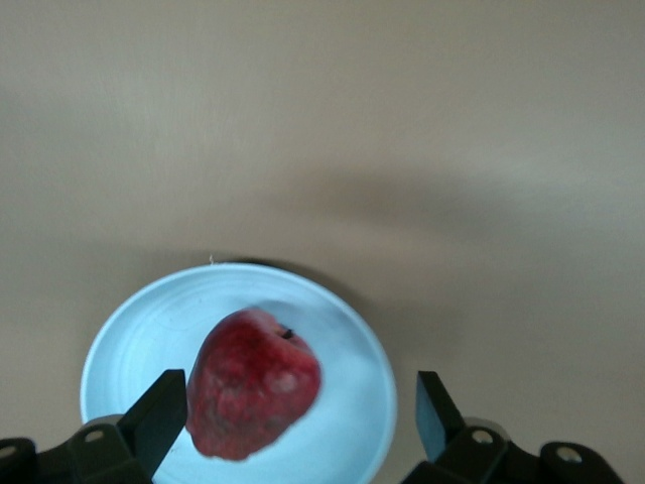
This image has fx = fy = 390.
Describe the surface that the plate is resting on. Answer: The plate rests on a plain, smooth, beige-grey surface.
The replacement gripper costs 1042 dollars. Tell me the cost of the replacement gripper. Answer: 1042 dollars.
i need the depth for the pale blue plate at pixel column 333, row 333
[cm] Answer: Somewhere near 26.2 centimeters.
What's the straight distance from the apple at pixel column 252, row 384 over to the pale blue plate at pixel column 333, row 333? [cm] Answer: They're about 7.1 centimeters apart.
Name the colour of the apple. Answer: The apple is dark red.
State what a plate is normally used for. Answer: Holding or serving food.
